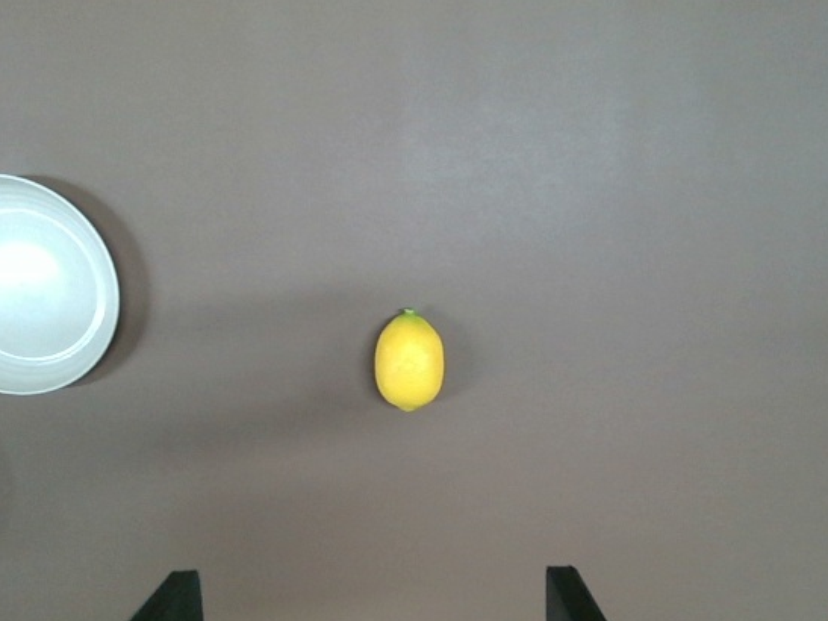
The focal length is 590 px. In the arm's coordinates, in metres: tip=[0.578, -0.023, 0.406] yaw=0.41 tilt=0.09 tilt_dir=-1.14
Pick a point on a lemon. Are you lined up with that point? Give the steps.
Lemon: pixel (407, 364)
Spot straight below the gripper: (396, 347)
Offset right in the image ≈ 0.010 m
Offset up in the image ≈ -0.014 m
Image right, in the arm's axes = (cos(yaw), sin(yaw)) = (cos(0.41), sin(0.41)) = (0.917, 0.399)
Image up, in the arm's axes = (-sin(yaw), cos(yaw)) = (-0.399, 0.917)
Move = offset right × image right + offset up × image up = 0.010 × (0.917, 0.399) + (-0.014) × (-0.399, 0.917) = (0.015, -0.009) m
Target = tip + move = (0.578, -0.023) + (0.015, -0.009) = (0.593, -0.032) m
Length of the move = √(0.015² + (-0.009)²) = 0.017 m
Lined up (within 0.02 m)? 0.017 < 0.02, so yes
